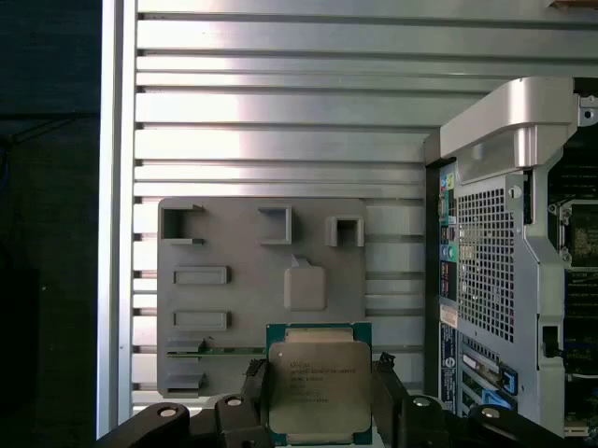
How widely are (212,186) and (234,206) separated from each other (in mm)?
34

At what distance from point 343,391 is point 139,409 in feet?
1.075

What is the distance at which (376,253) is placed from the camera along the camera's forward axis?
398 mm

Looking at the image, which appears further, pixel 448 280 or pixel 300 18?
pixel 300 18

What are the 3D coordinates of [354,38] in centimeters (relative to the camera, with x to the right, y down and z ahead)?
(6.1, -20.6, 39.9)

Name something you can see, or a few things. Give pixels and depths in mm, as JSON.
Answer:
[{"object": "grey holder tray", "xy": [243, 279], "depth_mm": 388}, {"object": "open computer case", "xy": [505, 233], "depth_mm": 267}, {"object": "cpu", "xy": [319, 388], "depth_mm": 151}]

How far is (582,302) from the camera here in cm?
38.2

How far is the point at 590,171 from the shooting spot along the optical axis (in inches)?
15.07

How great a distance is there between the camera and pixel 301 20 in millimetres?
398

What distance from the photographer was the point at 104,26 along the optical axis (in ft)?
1.295

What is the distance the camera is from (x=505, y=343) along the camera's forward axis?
0.266 m

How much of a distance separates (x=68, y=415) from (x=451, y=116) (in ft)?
4.674

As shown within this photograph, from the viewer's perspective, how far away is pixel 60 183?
3.957ft

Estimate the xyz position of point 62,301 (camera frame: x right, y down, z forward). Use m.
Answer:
(-0.770, 0.238, 1.198)

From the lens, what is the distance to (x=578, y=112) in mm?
234

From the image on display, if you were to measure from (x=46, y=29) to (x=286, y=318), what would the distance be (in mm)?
1394

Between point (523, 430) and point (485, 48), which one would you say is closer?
point (523, 430)

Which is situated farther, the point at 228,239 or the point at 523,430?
the point at 228,239
